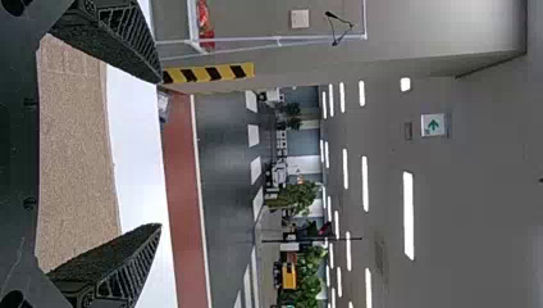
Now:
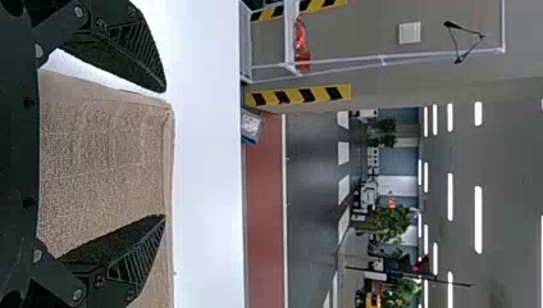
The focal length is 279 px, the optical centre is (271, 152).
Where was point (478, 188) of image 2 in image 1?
[364, 157]
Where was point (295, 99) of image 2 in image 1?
[202, 77]
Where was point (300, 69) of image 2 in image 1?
[204, 47]
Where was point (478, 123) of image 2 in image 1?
[362, 104]
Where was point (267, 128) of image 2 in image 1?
[176, 108]
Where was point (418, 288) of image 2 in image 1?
[325, 251]
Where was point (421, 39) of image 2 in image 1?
[309, 24]
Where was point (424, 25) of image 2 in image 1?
[311, 12]
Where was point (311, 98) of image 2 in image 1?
[218, 76]
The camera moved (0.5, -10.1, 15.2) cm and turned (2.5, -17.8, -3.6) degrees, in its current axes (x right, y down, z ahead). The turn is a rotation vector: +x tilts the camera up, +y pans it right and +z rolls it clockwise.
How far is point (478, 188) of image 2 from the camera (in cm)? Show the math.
In image 1: (364, 157)
Lens distortion: small
Corrected for the turn = (364, 157) rotated by (-2.5, 17.8, 3.6) degrees = (475, 181)
Disparity in y = 181 - 188 = -7 px, too small to triangulate
Depth ~ 526.5 cm
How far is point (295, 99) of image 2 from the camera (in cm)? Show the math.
In image 1: (202, 77)
Lens distortion: small
Corrected for the turn = (202, 77) rotated by (-2.5, 17.8, 3.6) degrees = (295, 90)
Disparity in y = 90 - 99 = -9 px, too small to triangulate
Depth ~ 204.3 cm
